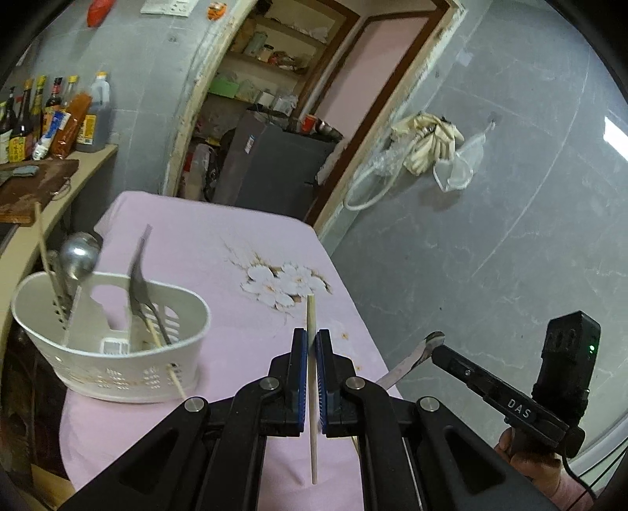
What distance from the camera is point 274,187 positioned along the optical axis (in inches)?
50.47

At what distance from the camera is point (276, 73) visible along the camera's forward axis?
149.2 centimetres

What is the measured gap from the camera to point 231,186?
131.2cm

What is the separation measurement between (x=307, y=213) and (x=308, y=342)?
145.4cm

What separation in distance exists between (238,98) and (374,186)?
1373 mm

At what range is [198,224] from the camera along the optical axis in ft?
1.441

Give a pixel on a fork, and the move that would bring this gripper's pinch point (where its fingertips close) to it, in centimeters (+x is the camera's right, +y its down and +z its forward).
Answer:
[137, 283], offset (-12.8, -2.8, 1.6)

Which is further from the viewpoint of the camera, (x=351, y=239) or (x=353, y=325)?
(x=351, y=239)

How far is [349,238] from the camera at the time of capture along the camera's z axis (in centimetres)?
115.8

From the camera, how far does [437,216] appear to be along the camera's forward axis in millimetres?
768

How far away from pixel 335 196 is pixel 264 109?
118.3 cm

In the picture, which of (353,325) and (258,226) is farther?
(258,226)

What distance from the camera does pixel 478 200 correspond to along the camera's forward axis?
2.061ft

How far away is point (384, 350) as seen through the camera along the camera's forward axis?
0.923 meters

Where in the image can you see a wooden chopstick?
[311,315]

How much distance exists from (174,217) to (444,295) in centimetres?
80.9

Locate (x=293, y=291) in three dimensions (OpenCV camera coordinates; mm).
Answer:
(-32, 33, 442)

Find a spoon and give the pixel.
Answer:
(80, 256)

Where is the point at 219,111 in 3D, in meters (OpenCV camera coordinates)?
(-0.721, -1.300, 1.516)
